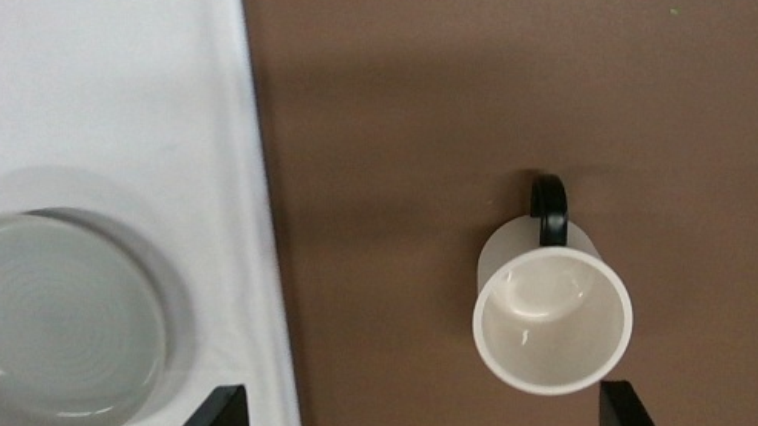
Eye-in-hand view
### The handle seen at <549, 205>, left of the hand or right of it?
right

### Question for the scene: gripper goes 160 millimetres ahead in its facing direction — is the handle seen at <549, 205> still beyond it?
yes

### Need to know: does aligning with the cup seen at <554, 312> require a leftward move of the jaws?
no

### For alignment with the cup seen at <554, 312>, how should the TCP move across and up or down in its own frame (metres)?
right by 0.081 / down by 0.073

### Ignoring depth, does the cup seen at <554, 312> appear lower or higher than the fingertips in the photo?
higher

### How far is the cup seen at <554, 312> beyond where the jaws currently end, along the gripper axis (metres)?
0.270

